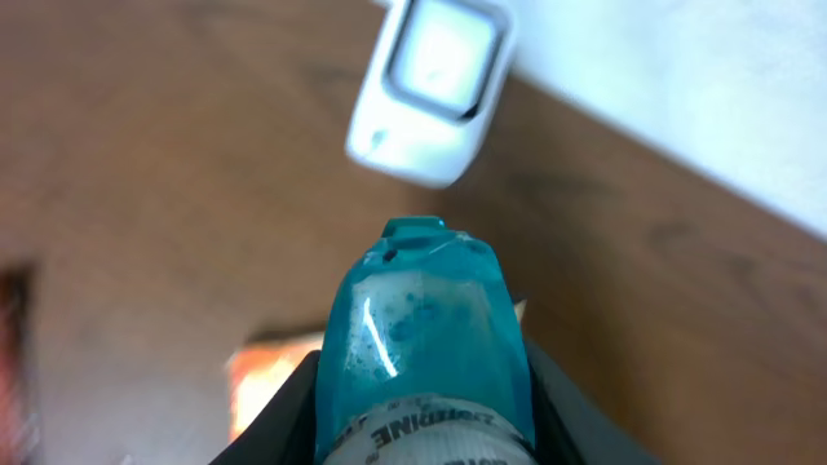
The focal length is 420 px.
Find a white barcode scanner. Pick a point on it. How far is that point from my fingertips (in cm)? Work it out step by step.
Where the fingertips would meet: pixel (408, 384), depth ≈ 9.5 cm
White barcode scanner: pixel (443, 52), depth ≈ 28.0 cm
Ahead = object depth - fingertip depth = 28.0 - 9.5 = 18.5 cm
Right of the fingertips ≈ 2.3 cm
Down from the fingertips ≈ -15.4 cm
Straight-line distance = √(ahead² + right² + down²) = √(18.5² + 2.3² + (-15.4)²) = 24.2 cm
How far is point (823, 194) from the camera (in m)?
0.349
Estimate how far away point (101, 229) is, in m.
0.279
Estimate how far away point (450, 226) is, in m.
0.338
